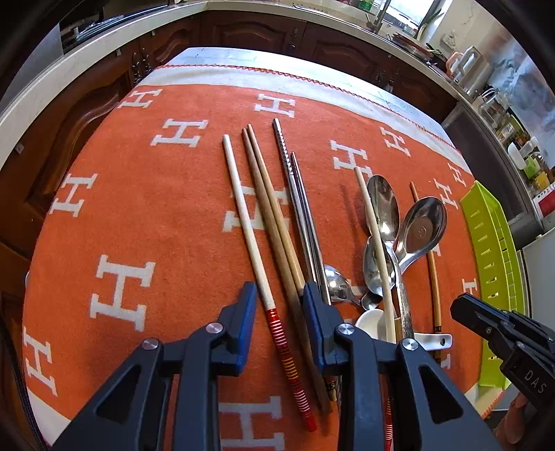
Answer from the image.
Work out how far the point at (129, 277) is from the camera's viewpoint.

11.2 cm

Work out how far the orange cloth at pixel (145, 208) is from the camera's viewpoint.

13.3 cm

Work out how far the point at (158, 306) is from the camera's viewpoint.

11.0 cm

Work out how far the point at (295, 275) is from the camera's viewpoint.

13.2 cm

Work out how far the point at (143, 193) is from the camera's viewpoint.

13.8 cm

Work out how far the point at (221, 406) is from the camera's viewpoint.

9.3 cm

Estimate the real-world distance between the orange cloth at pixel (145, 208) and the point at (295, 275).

11.6 cm

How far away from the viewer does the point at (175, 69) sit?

22.7 cm

